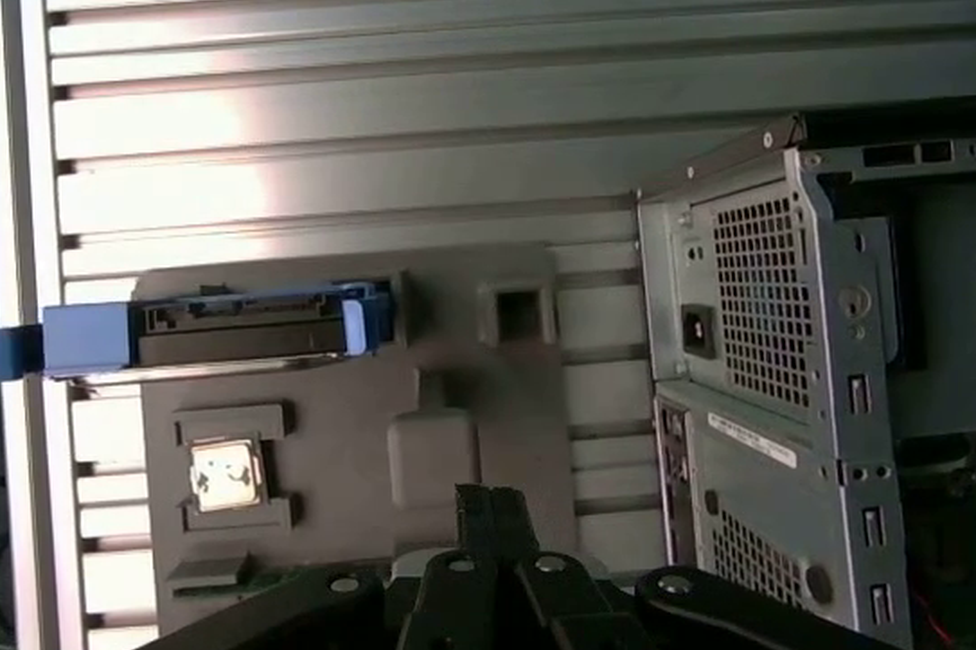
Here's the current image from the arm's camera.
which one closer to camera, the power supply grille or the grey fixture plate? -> the grey fixture plate
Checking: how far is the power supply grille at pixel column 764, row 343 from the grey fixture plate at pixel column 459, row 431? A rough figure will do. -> 5 inches
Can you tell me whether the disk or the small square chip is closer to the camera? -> the disk
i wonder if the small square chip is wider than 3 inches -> no
